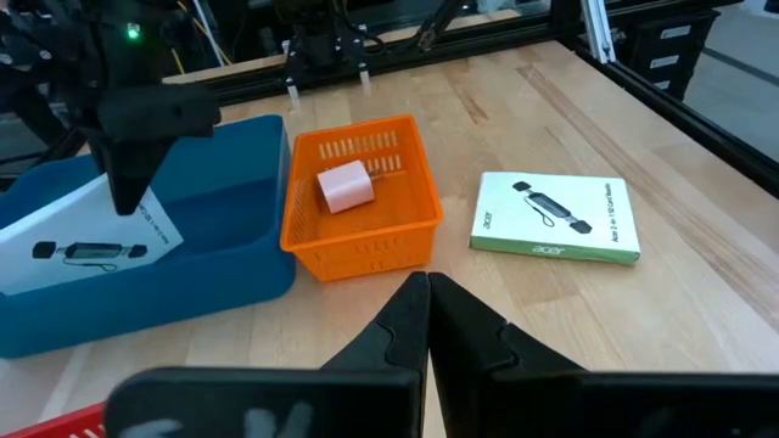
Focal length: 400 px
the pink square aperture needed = 4.6 cm.
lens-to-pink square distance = 35.4 cm.
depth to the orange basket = 26.9 cm.
